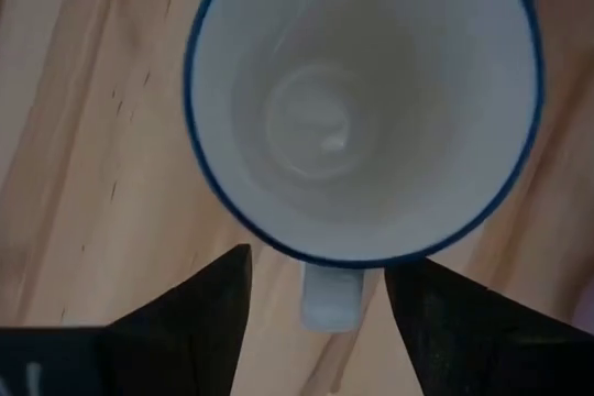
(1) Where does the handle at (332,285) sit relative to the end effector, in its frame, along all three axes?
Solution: 0.1 centimeters to the right, 0.1 centimeters down and 1.0 centimeters back to reach the handle at (332,285).
